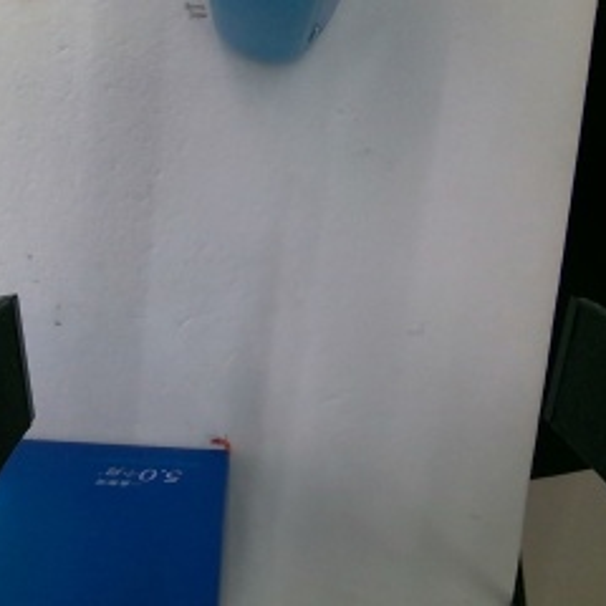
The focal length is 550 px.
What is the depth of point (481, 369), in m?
0.25
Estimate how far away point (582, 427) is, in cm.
8.9
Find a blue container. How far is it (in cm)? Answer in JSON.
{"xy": [268, 29], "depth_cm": 19.0}
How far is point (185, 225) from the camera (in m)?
0.24
